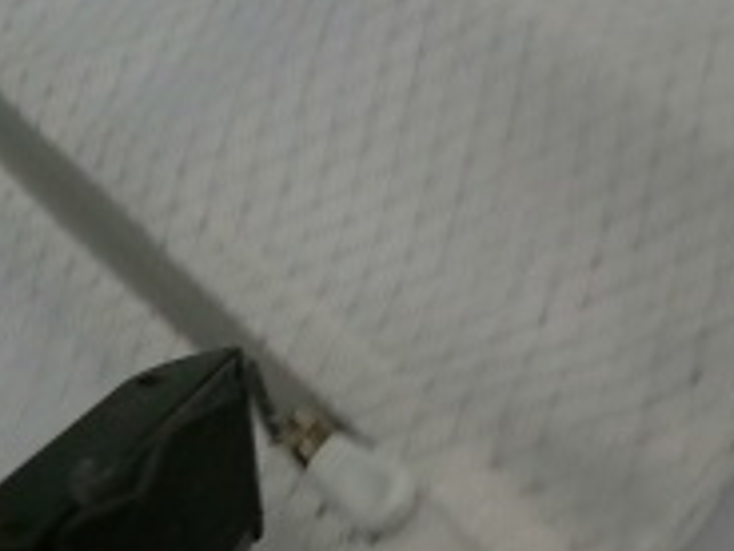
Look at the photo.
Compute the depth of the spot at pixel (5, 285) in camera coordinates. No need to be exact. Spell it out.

seventeen centimetres

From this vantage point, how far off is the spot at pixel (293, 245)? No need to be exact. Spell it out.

sixteen centimetres

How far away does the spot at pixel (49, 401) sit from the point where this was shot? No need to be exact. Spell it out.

sixteen centimetres

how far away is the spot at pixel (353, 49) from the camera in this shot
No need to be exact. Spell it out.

eighteen centimetres

